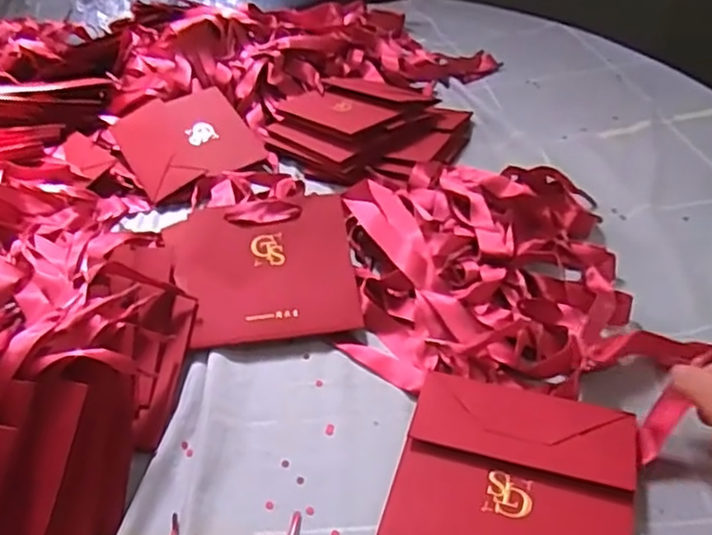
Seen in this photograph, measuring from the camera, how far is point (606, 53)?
993 millimetres

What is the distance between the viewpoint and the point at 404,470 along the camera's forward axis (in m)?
0.421

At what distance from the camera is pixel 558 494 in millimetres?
406

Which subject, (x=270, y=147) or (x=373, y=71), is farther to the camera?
(x=373, y=71)

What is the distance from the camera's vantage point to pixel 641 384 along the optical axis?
49.3 cm

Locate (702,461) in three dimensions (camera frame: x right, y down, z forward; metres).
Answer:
(0.221, 0.127, 0.439)

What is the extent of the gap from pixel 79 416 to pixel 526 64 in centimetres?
79.5

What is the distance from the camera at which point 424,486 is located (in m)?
0.411

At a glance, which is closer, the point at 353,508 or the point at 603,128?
the point at 353,508

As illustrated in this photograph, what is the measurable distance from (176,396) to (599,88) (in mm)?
685

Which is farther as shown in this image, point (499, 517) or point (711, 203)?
point (711, 203)

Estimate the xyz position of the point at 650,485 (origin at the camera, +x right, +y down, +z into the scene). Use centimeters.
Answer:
(18.4, 13.9, 42.5)

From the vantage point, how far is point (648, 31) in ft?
4.972

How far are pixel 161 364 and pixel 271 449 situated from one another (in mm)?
112

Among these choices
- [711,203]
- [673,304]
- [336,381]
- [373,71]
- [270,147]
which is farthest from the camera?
[373,71]

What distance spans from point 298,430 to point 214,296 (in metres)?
0.143

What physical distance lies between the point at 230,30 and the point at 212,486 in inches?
25.93

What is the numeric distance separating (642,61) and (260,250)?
0.675m

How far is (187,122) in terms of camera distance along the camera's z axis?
30.89 inches

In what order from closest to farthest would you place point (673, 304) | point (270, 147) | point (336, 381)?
point (336, 381) < point (673, 304) < point (270, 147)

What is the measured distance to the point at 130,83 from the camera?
84.7cm

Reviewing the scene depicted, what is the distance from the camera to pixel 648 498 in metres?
0.418

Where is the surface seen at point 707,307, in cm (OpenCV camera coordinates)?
(27.9, 3.6, 56.0)
